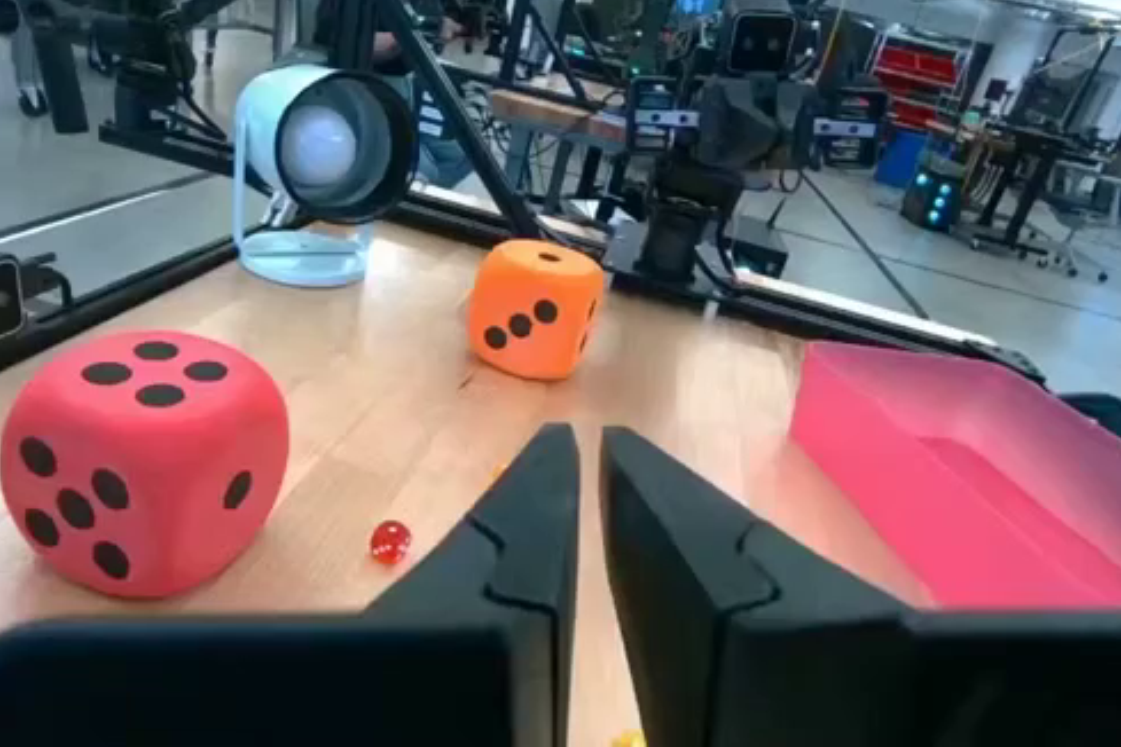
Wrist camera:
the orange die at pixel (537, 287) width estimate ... 8.5 cm.
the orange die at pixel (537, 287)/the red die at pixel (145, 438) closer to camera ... The red die.
